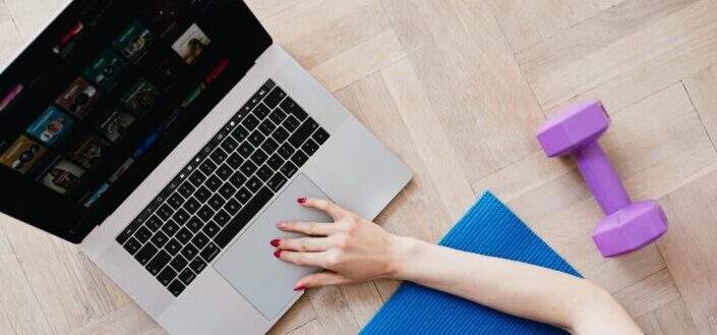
I want to know how far the purple dumbbell @ (x=602, y=178) is from the keyboard key @ (x=243, y=217). Give it in centimetres.
Answer:
44.0 centimeters
How far is the dumbbell handle @ (x=602, y=178) from me, looking through this camera? Give it in centimetres.
Answer:
108.1 centimeters
If you stretched a string from the laptop keyboard @ (x=222, y=187) straight to the dumbbell handle @ (x=602, y=178), how long would it be? Give it in centimetres.
Answer:
46.2 centimeters
the depth at the purple dumbbell @ (x=602, y=178)? Give it in centimetres.
Answer:
108.1 centimeters
Where along the depth axis is the laptop keyboard @ (x=222, y=187), counting from the camera? Give it in centimetres.
Answer:
104.8 centimeters
What distance is the keyboard key @ (x=243, y=217) from the camera at? Give it in centimetres.
Answer:
105.7 centimeters
Along the viewing direction, how far away is point (x=326, y=224)? Give it in centimetres.
Answer:
106.9 centimeters
